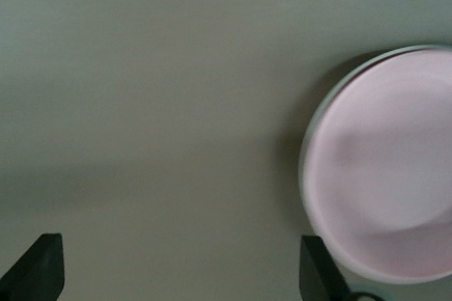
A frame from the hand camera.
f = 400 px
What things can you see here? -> a pink plate or shallow dish, a plain greyish surface, two black gripper fingers
Left/right offset of the pink plate @ (400, 166) with respect to the end effector? No need to be exact. Reply in plain English. -> 18 cm to the right or so.
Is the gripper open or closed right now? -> open
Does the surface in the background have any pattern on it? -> No, it looks plain and smooth, with only soft shadows across it.
